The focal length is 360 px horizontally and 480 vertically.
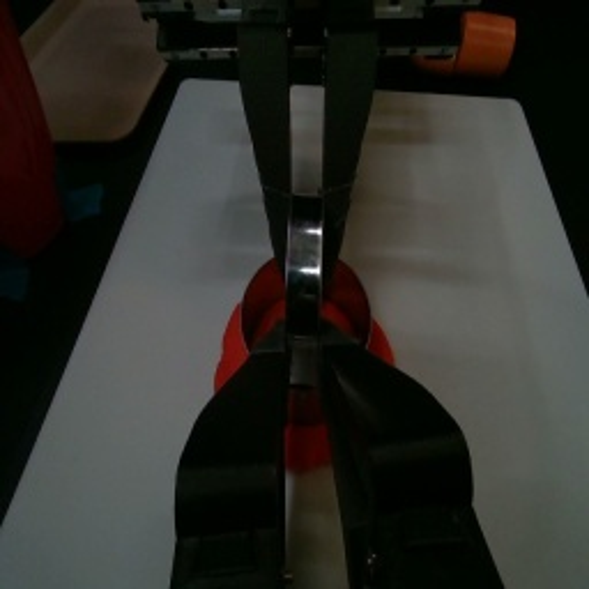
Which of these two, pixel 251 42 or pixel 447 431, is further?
pixel 251 42

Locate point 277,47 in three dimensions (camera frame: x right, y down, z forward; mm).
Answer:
(-7, -74, 142)

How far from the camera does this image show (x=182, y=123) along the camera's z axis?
0.756ft

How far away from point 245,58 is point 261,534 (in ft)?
0.43

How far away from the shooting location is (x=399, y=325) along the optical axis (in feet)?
0.55

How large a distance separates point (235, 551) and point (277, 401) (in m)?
0.03

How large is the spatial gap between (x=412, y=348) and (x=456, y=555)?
100 mm

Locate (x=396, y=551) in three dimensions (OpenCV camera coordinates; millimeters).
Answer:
(19, 36, 67)

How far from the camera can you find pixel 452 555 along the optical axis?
65mm

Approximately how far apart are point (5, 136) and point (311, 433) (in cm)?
18.9

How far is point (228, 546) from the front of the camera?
0.07 metres

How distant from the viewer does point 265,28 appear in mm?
142

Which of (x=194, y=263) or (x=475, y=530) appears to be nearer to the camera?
(x=475, y=530)

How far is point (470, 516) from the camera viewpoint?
7.1 cm

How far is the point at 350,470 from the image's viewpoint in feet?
0.36

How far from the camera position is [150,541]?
130 mm

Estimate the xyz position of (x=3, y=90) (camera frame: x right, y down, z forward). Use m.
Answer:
(-0.144, -0.076, 0.176)

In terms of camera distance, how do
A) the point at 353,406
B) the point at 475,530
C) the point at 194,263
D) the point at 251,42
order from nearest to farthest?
1. the point at 475,530
2. the point at 353,406
3. the point at 251,42
4. the point at 194,263

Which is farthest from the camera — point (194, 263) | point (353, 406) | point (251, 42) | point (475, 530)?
point (194, 263)

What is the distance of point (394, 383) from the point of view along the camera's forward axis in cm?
9.7

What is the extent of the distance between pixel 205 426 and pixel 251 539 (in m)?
0.02

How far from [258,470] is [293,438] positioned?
0.07 metres

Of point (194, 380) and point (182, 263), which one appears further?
point (182, 263)
